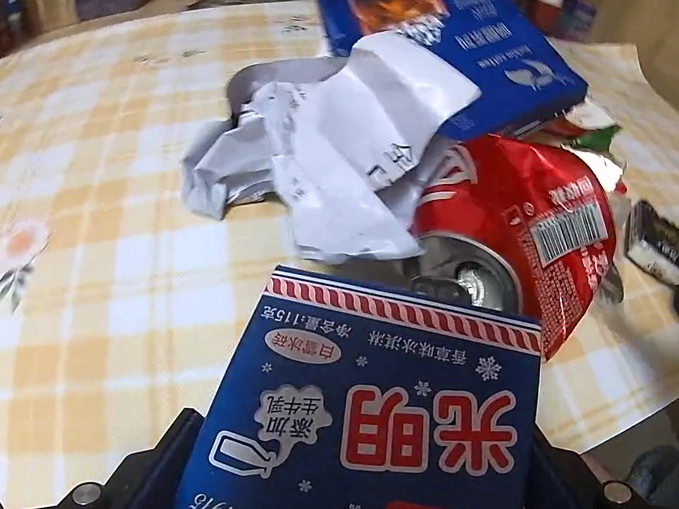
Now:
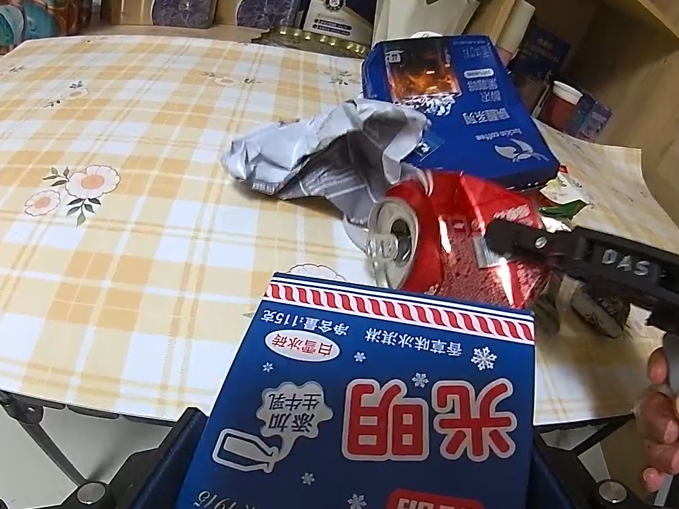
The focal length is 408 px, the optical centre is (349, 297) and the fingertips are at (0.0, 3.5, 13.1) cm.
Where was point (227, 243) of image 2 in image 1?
[194, 287]
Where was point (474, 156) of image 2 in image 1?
[485, 90]
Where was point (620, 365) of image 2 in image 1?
out of view
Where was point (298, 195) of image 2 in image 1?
[275, 189]
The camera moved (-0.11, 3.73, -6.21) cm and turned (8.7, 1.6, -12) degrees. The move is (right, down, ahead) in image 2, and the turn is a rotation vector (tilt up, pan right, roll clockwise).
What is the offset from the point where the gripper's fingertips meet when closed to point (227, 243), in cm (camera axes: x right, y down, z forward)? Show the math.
Match in image 1: (194, 287)
Lens distortion: small
Without the rotation = (194, 287) rotated by (-8.7, -1.6, 12) degrees = (180, 315)
Shift in y = 315 - 243 = 72 px
Pixels from centre = 315 - 297 = 18 px
Depth = (focal length * move down - pixels from centre * move ahead) / shift = (408 * 3.73 - 18 * (-6.21)) / 72 = (1521.84 - (-111.78)) / 72 = 1633.62 / 72 = 22.7 cm
Right of the camera ≈ -7.0 cm
Down from the camera ≈ -3.1 cm
From the fingertips = (right, down, depth) - fingertips = (-7.0, -3.1, 22.7) - (0.0, 3.5, 13.1) = (-7.0, -6.6, 9.6) cm
Between the fingers? no
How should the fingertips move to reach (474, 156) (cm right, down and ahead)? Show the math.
Match in image 1: (485, 90)
Lens distortion: too large to triangulate
Depth by eye ≈ 28.7 cm
Right of the camera ≈ 9.5 cm
Down from the camera ≈ -10.7 cm
From the fingertips = (right, down, depth) - fingertips = (9.5, -10.7, 28.7) - (0.0, 3.5, 13.1) = (9.5, -14.2, 15.6) cm
Between the fingers? no
